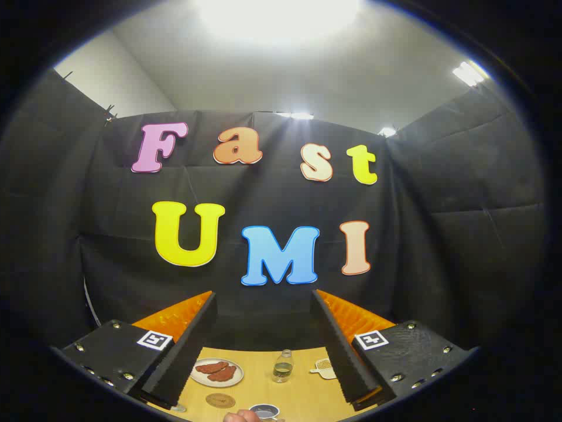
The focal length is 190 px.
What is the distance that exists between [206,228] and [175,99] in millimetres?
2484

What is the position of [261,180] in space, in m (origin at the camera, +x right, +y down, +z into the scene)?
(-0.086, -0.154, 0.839)

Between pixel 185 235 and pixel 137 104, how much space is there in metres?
1.87

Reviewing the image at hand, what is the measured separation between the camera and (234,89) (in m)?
1.87

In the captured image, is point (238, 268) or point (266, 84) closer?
point (238, 268)

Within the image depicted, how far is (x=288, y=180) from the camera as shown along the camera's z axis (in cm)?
86.7

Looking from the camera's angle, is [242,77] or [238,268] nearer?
[238,268]

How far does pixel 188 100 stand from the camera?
1.99 m

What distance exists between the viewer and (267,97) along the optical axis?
2012 mm

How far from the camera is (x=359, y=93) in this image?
1756 mm

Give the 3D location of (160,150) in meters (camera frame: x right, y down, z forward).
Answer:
(-0.578, -0.349, 0.760)

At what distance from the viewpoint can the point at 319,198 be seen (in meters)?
0.88

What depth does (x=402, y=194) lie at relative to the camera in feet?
2.97

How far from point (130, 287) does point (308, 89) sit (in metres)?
2.61

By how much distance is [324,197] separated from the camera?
0.89m

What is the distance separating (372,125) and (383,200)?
2024 millimetres

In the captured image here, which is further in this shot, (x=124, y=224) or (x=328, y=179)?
(x=328, y=179)
